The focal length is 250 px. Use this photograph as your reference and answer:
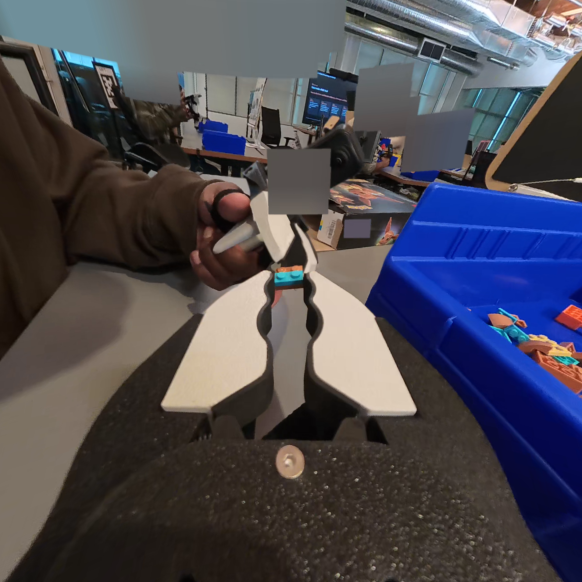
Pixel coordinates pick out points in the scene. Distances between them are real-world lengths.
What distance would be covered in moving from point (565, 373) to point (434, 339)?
0.104 meters

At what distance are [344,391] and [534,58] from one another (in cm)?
796.9

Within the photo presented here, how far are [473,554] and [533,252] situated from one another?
26.9 cm

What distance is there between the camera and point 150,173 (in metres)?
0.623

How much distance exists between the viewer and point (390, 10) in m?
4.039

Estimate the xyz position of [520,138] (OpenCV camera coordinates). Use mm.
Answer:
(404, -267, 432)

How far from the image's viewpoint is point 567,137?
0.384m

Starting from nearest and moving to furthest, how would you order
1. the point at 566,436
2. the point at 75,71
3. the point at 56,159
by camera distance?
the point at 566,436
the point at 56,159
the point at 75,71

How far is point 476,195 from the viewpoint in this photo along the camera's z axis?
6.62 inches

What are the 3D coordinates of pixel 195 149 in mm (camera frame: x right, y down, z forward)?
(-648, -968, 1673)

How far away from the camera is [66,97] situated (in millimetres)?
3003

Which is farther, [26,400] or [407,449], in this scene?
[26,400]

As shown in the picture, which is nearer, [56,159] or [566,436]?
[566,436]

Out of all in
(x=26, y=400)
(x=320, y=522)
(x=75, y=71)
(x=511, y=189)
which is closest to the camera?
(x=320, y=522)

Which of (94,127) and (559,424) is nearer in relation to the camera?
(559,424)

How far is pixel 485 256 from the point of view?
0.204m

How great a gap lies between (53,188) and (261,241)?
9.96 inches

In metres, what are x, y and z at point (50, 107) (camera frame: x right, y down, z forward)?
(-0.599, -0.456, 0.610)

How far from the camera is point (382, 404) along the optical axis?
2.57 inches

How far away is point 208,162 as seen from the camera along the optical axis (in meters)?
1.838

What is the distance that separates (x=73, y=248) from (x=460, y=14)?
21.596 feet

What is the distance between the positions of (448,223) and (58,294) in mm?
382

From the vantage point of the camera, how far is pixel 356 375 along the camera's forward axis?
2.86 inches
